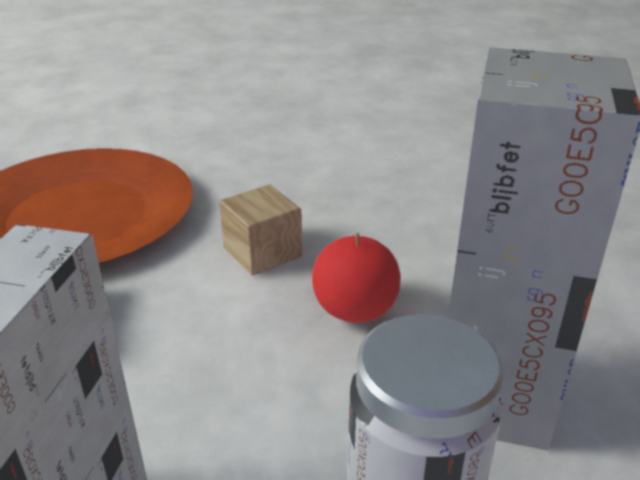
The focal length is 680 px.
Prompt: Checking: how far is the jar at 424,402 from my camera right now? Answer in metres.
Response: Depth: 0.249 m.

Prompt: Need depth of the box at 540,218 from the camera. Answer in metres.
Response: Around 0.329 m.

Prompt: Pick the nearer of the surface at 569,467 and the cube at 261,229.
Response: The surface at 569,467 sits closer.

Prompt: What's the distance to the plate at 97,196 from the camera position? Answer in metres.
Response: The camera is 0.656 m from the plate at 97,196.

